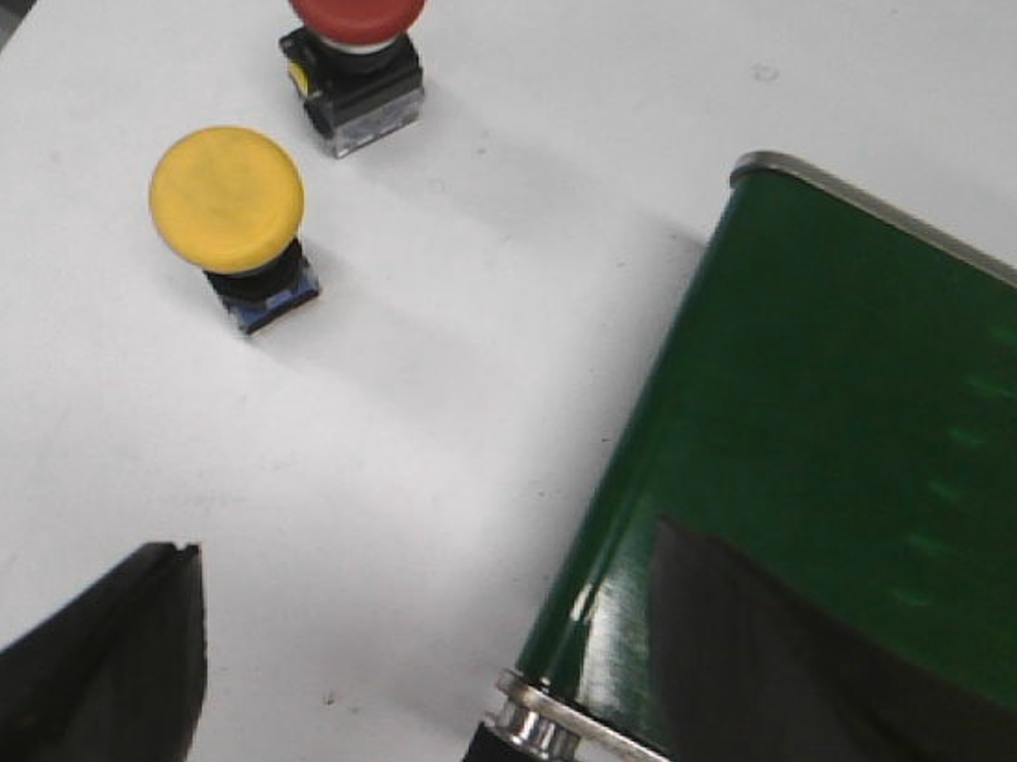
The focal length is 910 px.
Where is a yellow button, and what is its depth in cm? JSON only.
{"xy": [225, 195], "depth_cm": 23.0}
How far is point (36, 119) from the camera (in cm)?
30.8
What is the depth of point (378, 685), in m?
0.283
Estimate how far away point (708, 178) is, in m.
0.323
